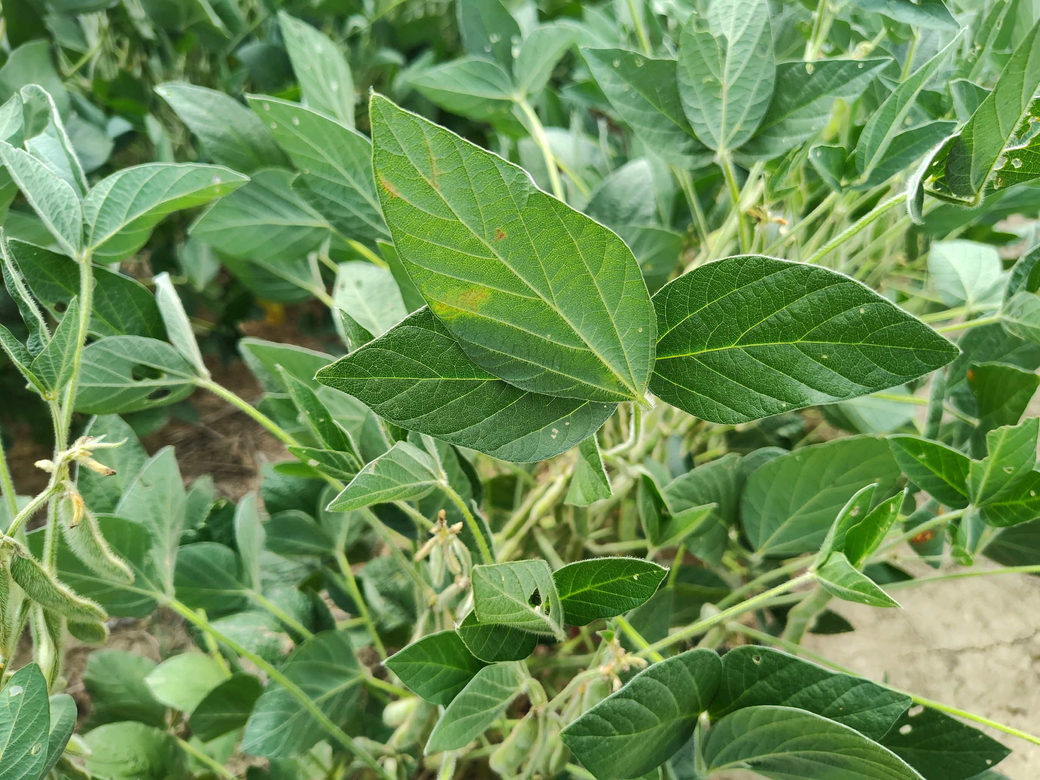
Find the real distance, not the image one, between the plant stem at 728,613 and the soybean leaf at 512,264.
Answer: Going straight from the plant stem at 728,613 to the soybean leaf at 512,264 covers 155mm.
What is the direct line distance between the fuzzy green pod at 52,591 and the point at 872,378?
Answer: Measured in 3D, the distance from the fuzzy green pod at 52,591 to the point at 872,378 is 299mm.
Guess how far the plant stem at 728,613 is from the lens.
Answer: Relative to the camera, the plant stem at 728,613 sits at a depth of 340mm.
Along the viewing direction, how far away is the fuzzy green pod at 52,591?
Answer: From the viewpoint of this photo, the fuzzy green pod at 52,591 is 346mm away.
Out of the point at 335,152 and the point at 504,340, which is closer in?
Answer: In the depth comparison of the point at 335,152 and the point at 504,340, the closer one is the point at 504,340.
